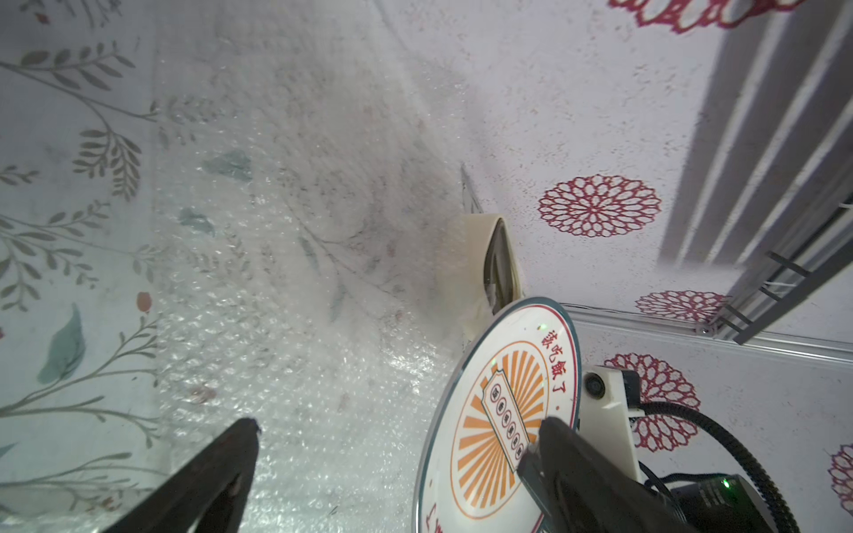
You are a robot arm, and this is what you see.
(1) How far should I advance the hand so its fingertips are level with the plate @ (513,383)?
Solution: about 79 millimetres
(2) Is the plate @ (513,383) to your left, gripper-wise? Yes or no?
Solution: no
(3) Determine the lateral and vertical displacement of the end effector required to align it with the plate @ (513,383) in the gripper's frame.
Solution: right: 71 millimetres / down: 66 millimetres
